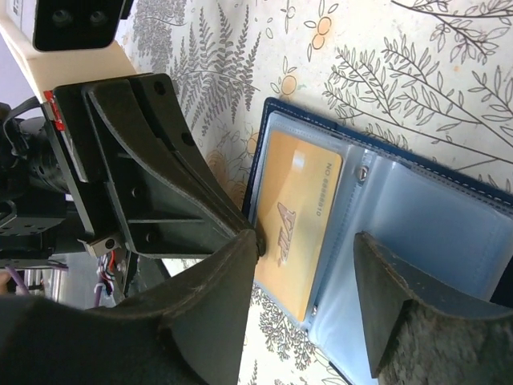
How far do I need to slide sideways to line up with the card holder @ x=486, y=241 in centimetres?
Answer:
5.8 centimetres right
